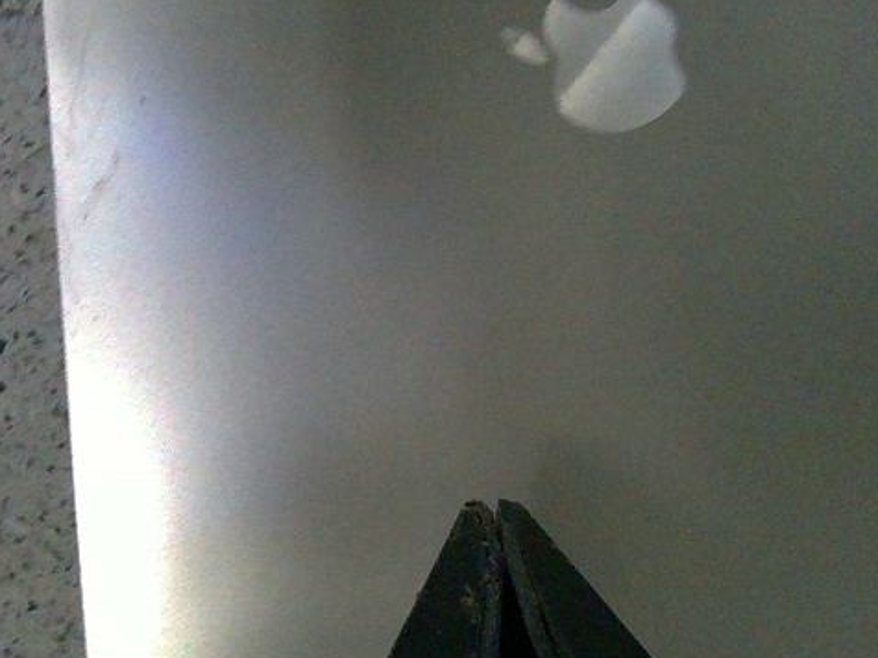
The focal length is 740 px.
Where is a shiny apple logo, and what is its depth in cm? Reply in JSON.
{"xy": [620, 74], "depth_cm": 15.5}
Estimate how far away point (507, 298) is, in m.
0.141
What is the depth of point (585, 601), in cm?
7.7
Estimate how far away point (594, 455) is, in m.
0.140
